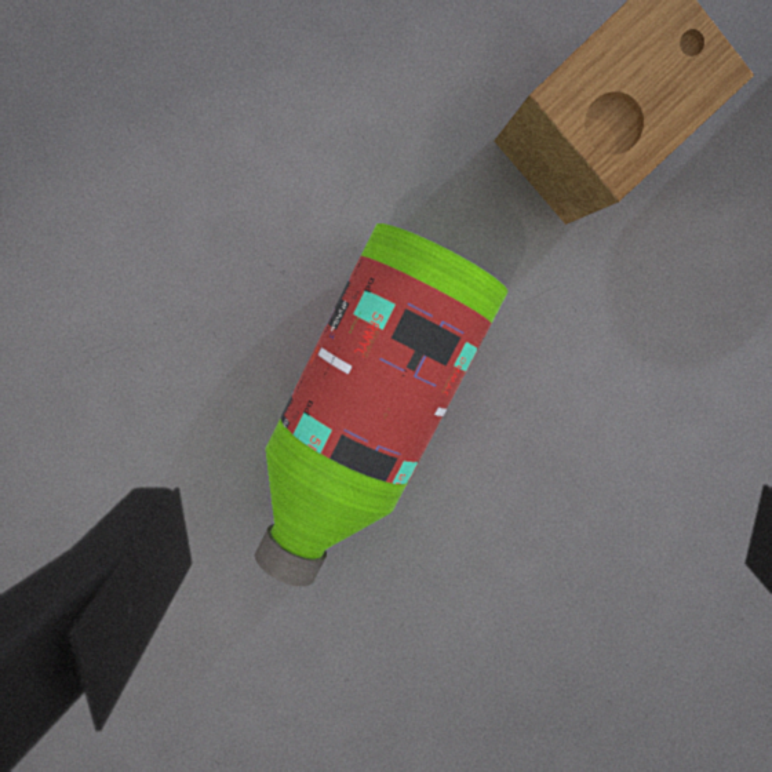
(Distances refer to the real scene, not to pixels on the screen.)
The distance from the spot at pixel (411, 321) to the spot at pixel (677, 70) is 137 mm.
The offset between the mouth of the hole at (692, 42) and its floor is 4 mm.
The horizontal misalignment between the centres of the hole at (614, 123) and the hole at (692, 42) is 40 mm.
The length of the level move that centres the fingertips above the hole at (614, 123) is 134 mm.
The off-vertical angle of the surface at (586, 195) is 0 deg.
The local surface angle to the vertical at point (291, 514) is 51 deg.
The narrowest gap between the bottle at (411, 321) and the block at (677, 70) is 50 mm.
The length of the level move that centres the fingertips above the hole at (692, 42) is 174 mm.
